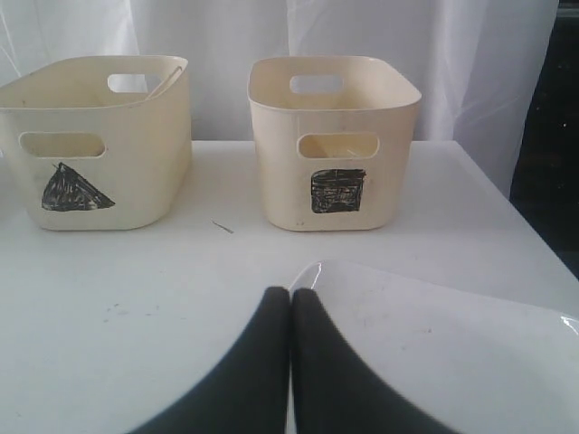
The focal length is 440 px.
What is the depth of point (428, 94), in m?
0.741
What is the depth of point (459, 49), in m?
0.670
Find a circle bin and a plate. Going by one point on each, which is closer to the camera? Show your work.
Circle bin: at (332, 148), depth ≈ 47.7 cm
Plate: at (487, 363), depth ≈ 32.7 cm
Compare the depths: 32.7 < 47.7
Closer to the camera: plate
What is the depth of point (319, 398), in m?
0.068
